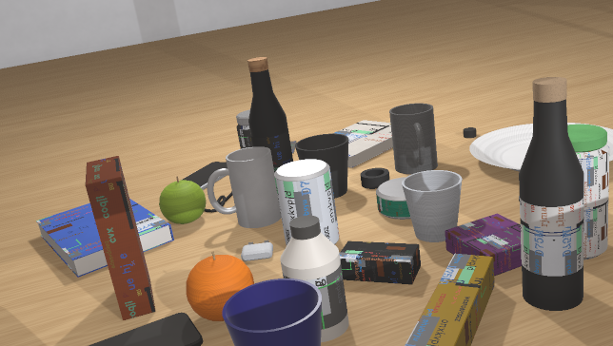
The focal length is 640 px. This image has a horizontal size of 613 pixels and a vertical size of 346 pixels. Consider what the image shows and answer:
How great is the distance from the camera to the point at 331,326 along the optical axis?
64.9 centimetres

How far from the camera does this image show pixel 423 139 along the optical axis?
3.323 ft

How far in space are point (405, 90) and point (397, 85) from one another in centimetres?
8.1

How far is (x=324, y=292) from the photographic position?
0.64 metres

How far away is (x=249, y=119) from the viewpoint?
0.99m

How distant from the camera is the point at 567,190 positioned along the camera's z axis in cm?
60.1

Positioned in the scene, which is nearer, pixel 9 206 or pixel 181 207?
pixel 181 207

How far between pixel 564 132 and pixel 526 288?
17.0cm

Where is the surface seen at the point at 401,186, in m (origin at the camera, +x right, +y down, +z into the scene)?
(0.138, 0.020, 0.930)

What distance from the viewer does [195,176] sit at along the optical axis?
120.0 cm

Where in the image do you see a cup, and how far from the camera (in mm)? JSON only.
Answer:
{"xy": [433, 204], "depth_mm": 799}

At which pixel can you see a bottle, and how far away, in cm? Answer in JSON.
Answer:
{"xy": [319, 270], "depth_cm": 62.7}

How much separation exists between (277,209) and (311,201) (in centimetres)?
15.5

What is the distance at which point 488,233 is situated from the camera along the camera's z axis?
2.511 ft

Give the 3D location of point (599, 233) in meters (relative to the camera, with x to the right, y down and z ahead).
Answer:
(0.329, 0.068, 0.716)

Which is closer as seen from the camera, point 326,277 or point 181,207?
point 326,277

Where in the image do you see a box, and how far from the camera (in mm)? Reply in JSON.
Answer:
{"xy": [447, 327], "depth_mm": 582}

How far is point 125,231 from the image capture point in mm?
722

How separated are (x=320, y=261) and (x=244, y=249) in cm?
24.9
